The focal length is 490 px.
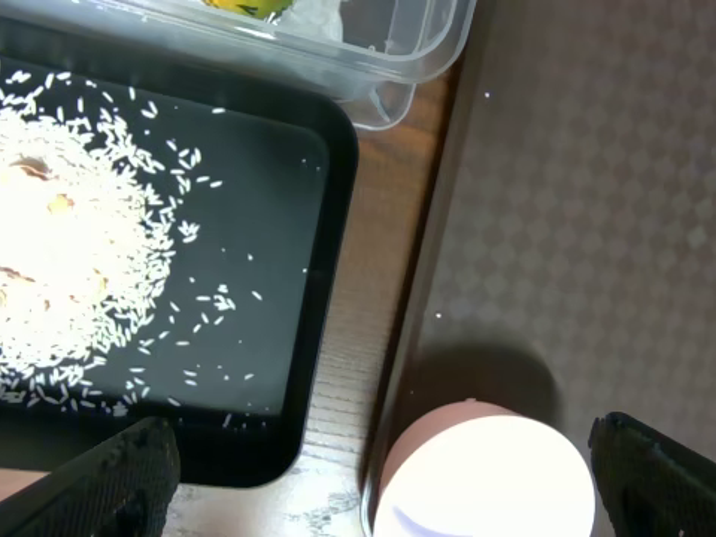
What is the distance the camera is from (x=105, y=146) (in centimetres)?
24.0

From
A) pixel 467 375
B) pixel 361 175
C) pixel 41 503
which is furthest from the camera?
pixel 467 375

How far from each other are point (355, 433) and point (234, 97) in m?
0.193

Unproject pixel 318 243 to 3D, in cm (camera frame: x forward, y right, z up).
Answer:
(26.0, -2.1, 1.3)

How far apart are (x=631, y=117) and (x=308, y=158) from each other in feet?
0.621

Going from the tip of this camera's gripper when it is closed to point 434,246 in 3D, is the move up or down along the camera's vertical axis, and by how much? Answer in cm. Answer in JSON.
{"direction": "up", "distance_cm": 4.6}

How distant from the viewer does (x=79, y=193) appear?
241 millimetres

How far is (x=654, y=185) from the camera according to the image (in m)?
0.282

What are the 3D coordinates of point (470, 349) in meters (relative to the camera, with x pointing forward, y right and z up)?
(0.280, 0.066, -0.047)

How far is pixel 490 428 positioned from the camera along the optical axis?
24.3cm

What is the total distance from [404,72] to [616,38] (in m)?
0.178

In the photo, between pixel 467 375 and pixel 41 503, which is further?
pixel 467 375

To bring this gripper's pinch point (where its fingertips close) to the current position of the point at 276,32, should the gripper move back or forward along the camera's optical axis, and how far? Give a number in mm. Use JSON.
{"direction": "forward", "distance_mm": 101}

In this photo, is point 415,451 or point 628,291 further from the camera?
point 628,291

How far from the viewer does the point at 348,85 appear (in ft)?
0.792

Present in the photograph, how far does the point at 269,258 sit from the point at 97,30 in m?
0.130

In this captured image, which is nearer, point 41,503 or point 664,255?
point 41,503

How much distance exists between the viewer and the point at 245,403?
10.50 inches

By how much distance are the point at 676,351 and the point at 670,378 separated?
18mm

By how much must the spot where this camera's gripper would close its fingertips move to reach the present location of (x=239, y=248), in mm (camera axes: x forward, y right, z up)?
(160, -65, 44)

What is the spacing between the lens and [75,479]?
0.071 m

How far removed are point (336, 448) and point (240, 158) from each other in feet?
0.553

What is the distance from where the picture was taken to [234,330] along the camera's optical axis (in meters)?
0.261

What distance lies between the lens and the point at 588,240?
0.922ft

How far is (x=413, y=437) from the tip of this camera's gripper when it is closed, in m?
0.176

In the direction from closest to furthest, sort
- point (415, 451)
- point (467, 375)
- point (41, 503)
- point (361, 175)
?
point (41, 503)
point (415, 451)
point (361, 175)
point (467, 375)

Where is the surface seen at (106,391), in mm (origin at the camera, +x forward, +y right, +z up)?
(256, -130, -64)
